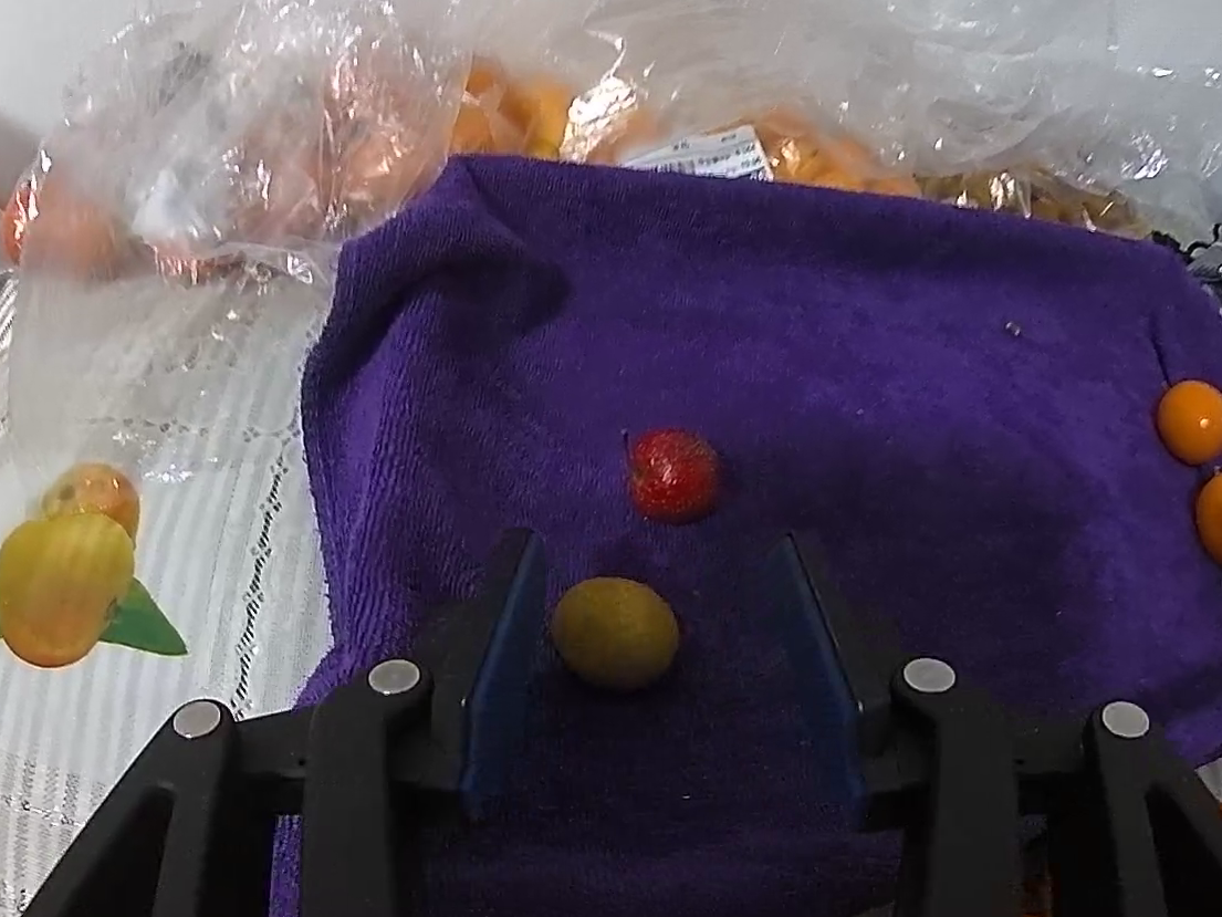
Prompt: In the real world, how wide is the red fruit at pixel (674, 467)?
Response: It measures about 0.8 inches.

Prompt: What's the z-distance of the red fruit at pixel (674, 467) from the camera?
Response: I'd estimate 6.2 inches.

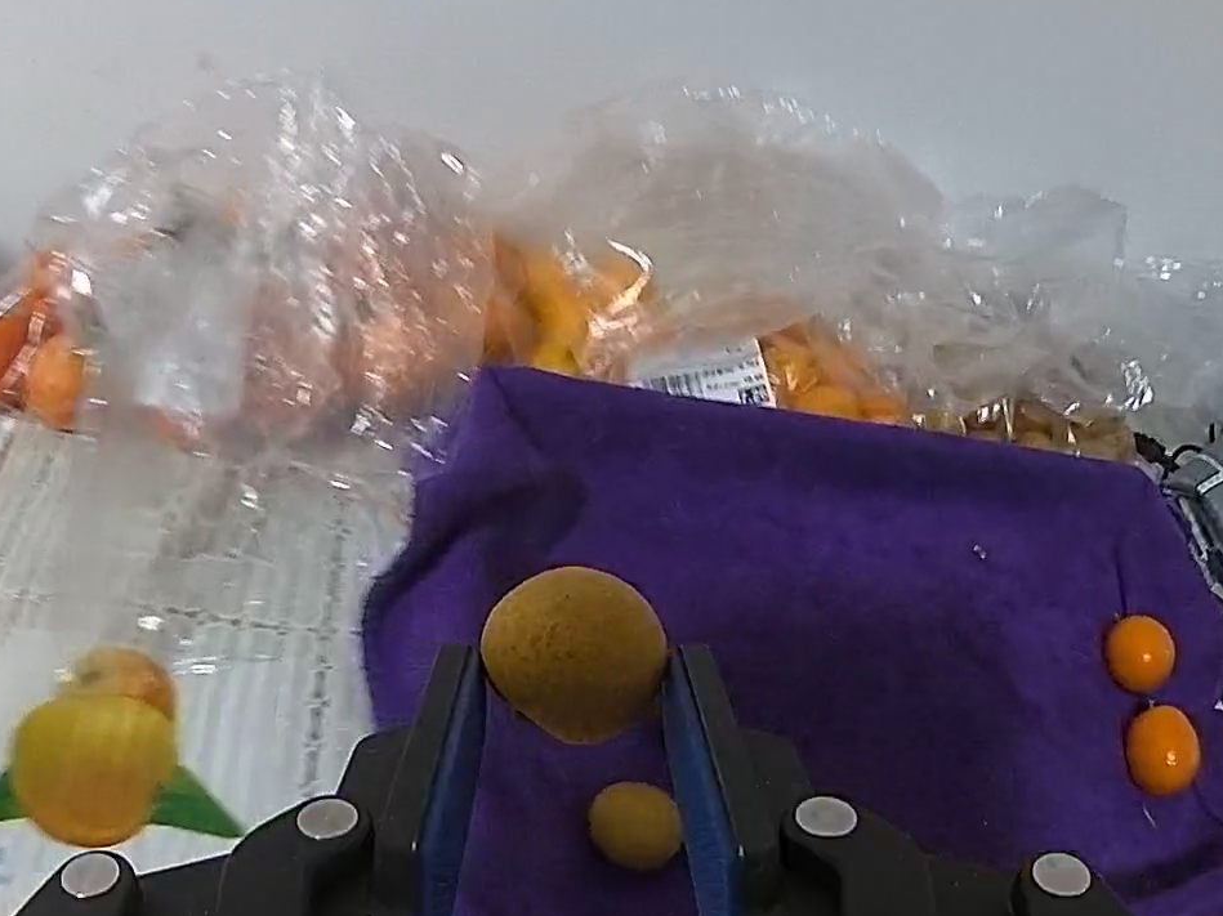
Prompt: In the real world, how wide is the small brownish-green fruit at pixel (574, 644)?
Response: It measures about 1.0 inches.

Prompt: What's the z-distance of the yellowish fruit at pixel (94, 762) from the camera?
Response: I'd estimate 7.4 inches.

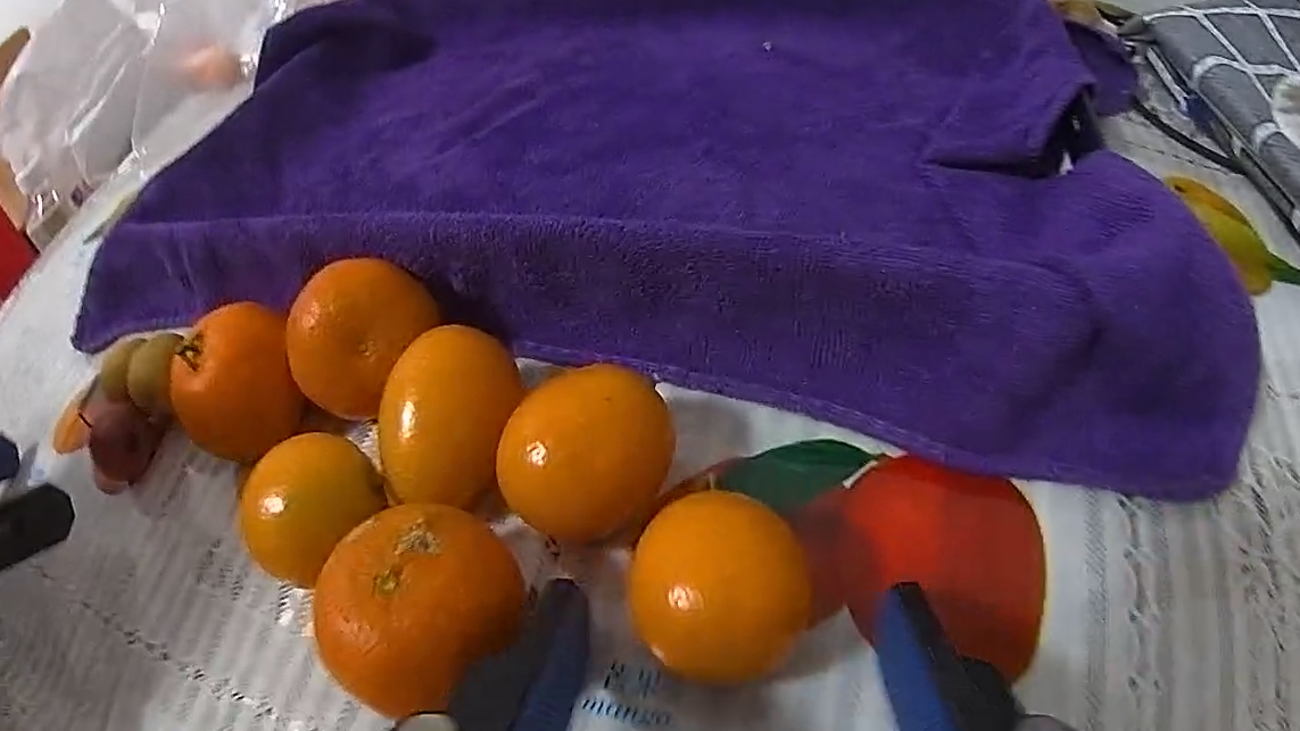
Prompt: In the real world, how wide is the small orange fruit at pixel (717, 591)?
Response: It measures about 1.2 inches.

Prompt: What's the z-distance of the purple towel at pixel (805, 187) from the camera?
Response: I'd estimate 7.9 inches.

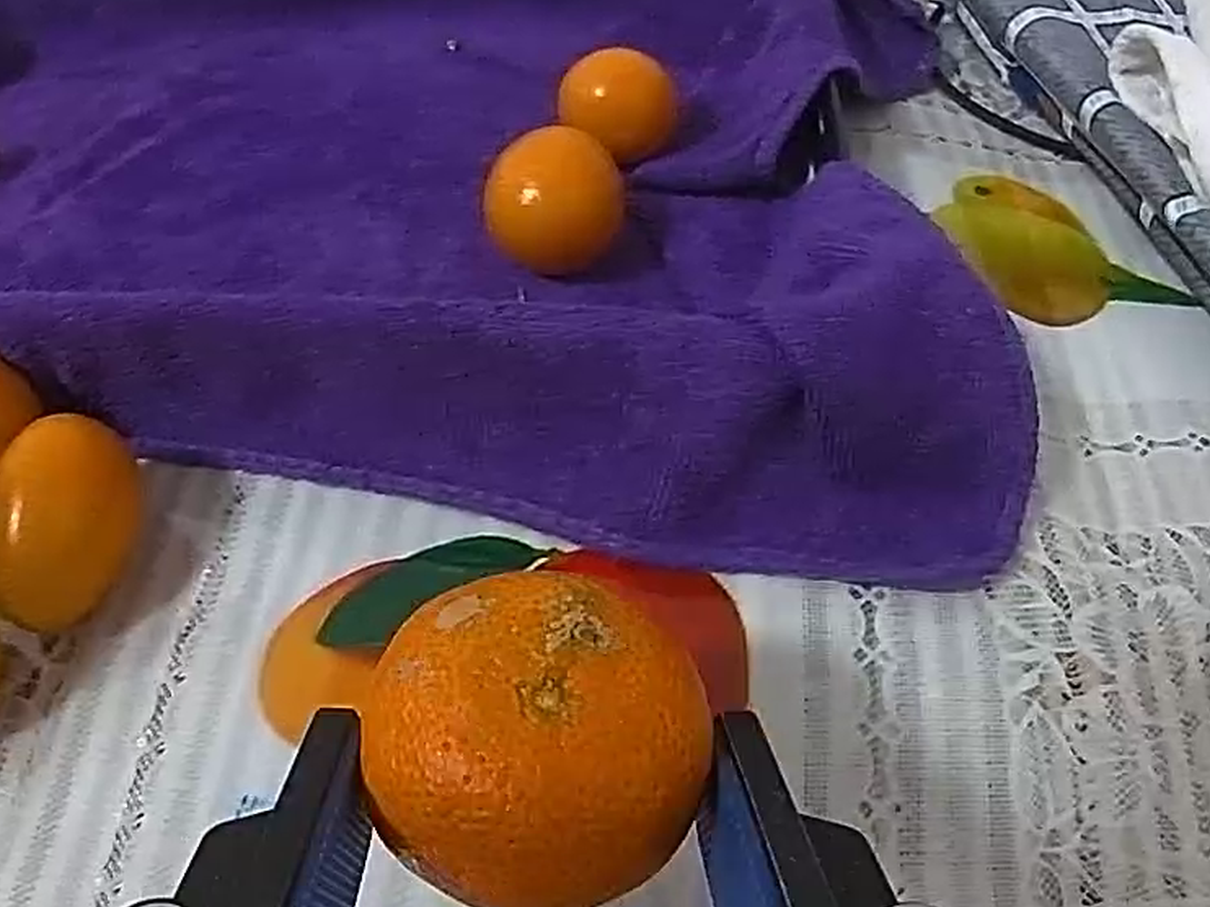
Prompt: In the real world, how wide is the orange at pixel (537, 730)?
Response: It measures about 1.5 inches.

Prompt: What's the z-distance of the orange at pixel (537, 730) from the camera?
Response: I'd estimate 3.9 inches.

